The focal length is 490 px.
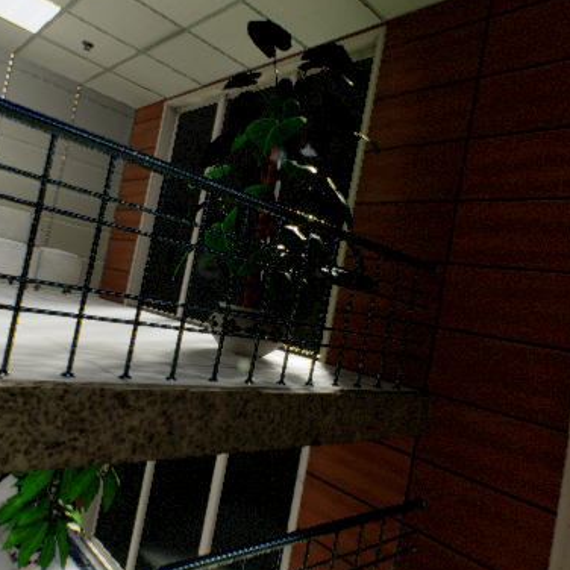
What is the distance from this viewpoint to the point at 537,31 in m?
3.65

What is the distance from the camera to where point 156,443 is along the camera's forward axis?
6.73 feet

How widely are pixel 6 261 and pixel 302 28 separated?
4.67 metres

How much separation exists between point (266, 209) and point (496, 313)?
195cm

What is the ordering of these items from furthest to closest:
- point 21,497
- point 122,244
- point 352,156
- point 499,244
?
point 122,244 > point 21,497 > point 352,156 > point 499,244

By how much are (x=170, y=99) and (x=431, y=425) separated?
6119 millimetres

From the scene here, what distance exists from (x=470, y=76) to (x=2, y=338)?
3859 mm

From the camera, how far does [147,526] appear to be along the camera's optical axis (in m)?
6.30

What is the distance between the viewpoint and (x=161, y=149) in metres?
7.41

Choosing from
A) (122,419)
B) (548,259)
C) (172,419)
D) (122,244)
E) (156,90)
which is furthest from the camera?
(122,244)

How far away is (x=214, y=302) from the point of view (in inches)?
240

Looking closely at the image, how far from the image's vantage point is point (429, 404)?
3689 mm

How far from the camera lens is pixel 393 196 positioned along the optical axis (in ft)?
14.1

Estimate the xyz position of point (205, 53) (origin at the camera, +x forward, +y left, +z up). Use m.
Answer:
(5.83, 0.98, 2.83)

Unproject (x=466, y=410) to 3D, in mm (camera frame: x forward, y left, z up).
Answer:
(3570, -1286, -890)

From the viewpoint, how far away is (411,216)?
4.13 metres

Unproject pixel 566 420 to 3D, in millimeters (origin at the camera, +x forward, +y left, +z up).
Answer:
(3141, -1741, -840)

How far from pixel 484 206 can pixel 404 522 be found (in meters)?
2.37

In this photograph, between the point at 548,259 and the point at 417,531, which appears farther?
the point at 417,531

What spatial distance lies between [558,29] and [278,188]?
2.97 meters

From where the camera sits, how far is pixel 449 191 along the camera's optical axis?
12.9 ft

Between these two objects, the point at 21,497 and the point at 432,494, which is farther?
the point at 21,497
